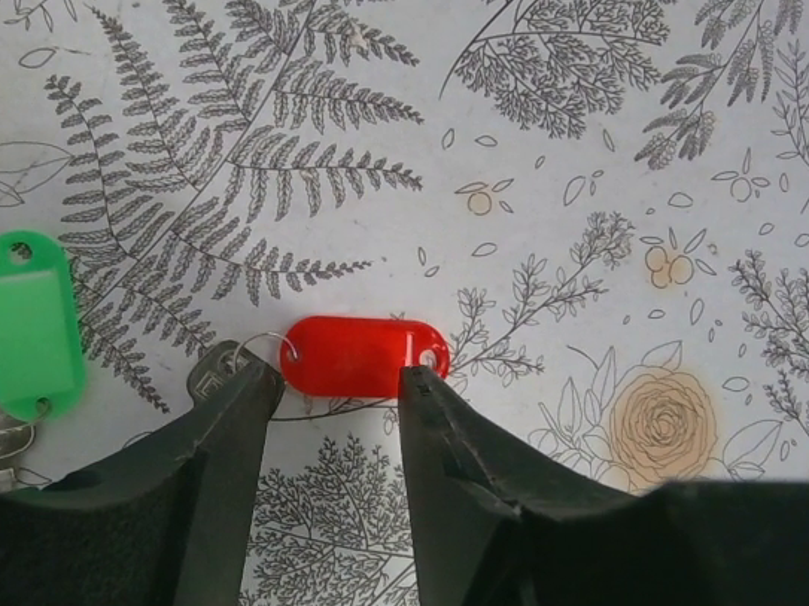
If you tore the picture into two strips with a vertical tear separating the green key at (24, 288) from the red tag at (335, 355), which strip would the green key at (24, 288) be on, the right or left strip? left
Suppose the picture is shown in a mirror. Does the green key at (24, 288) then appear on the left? no
